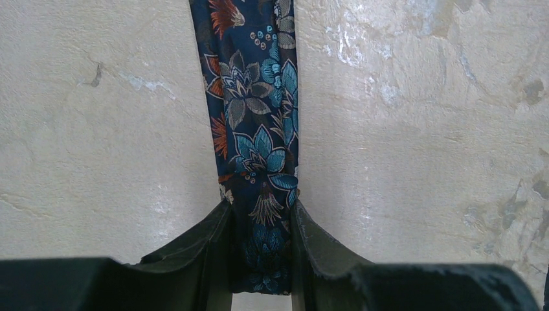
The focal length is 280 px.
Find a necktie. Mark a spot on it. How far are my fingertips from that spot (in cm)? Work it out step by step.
Where the fingertips would meet: at (264, 202), depth ≈ 14.8 cm
Necktie: at (245, 29), depth ≈ 13.4 cm
Forward = object depth - fingertip depth = 13.4 - 14.8 = -1.4 cm
Right of the fingertips ≈ -0.9 cm
Down from the fingertips ≈ -8.6 cm
Distance = sqrt(forward^2 + right^2 + down^2) = sqrt((-1.4)^2 + (-0.9)^2 + (-8.6)^2) = 8.8 cm
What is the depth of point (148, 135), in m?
0.146
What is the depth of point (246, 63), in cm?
13.6
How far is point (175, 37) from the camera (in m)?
0.139
